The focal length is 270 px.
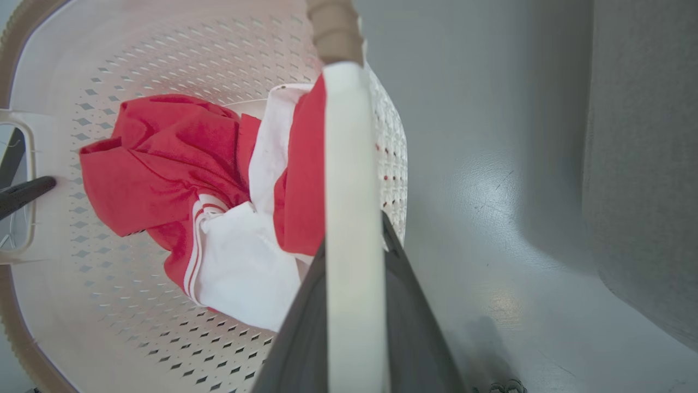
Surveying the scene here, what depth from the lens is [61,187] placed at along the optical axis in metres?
0.190

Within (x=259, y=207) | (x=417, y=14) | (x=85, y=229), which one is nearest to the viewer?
(x=259, y=207)

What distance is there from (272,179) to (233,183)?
0.043 metres

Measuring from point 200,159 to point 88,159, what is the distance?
7.6 centimetres

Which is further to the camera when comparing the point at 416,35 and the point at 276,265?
the point at 416,35

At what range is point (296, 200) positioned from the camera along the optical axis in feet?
0.402

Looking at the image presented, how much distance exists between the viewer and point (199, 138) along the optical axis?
0.592 ft

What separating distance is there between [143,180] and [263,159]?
0.084 m

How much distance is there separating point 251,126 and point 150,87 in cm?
9.7

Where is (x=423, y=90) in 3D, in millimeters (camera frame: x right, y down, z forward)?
(88, -125, 313)

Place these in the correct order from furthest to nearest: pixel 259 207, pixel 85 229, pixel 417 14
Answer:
pixel 417 14 → pixel 85 229 → pixel 259 207

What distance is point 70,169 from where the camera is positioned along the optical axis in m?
0.193

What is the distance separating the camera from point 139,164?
0.550 ft

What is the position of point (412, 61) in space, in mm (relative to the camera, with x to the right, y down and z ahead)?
(74, -157, 310)

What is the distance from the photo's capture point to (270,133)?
161 millimetres

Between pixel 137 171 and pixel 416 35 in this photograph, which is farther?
pixel 416 35

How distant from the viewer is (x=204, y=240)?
0.166 meters

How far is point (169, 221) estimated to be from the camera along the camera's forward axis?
174 millimetres

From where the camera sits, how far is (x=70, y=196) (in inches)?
7.64

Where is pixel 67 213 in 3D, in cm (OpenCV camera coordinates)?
(-21.5, 1.3, 19.3)

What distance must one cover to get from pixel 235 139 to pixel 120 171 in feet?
0.247

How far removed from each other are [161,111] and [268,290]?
0.145 meters

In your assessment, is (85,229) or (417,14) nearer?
(85,229)
